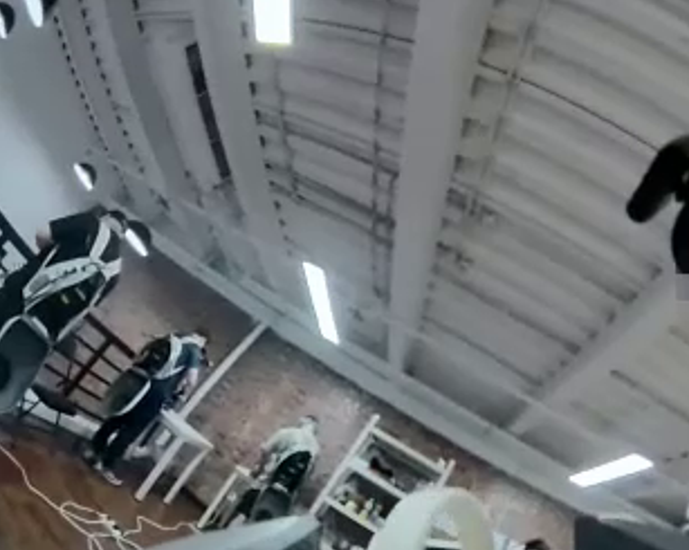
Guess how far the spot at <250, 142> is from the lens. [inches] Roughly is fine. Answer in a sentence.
The spot at <250, 142> sits 125 inches from the camera.
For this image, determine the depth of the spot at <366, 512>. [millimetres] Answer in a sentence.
The estimated depth of the spot at <366, 512> from the camera is 2779 millimetres.
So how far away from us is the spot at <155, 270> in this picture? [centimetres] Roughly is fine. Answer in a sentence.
The range from the camera to the spot at <155, 270> is 546 centimetres.
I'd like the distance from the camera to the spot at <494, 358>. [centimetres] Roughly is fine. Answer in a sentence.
The z-distance from the camera to the spot at <494, 358> is 299 centimetres.
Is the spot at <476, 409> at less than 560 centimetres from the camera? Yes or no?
yes
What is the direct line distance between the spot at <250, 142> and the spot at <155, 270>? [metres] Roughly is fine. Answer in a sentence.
Measured point to point, the spot at <250, 142> and the spot at <155, 270> are 3.29 metres apart.
